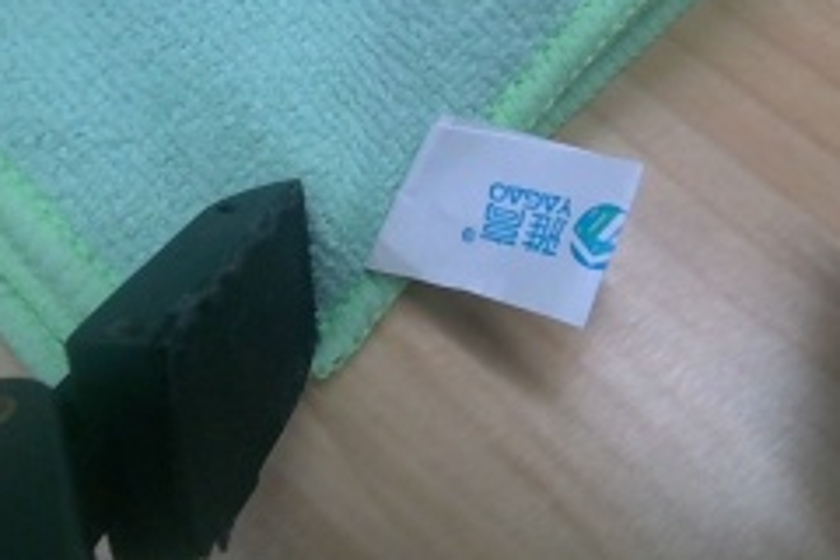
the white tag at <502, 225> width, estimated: 2.6 centimetres
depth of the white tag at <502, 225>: 8.9 centimetres
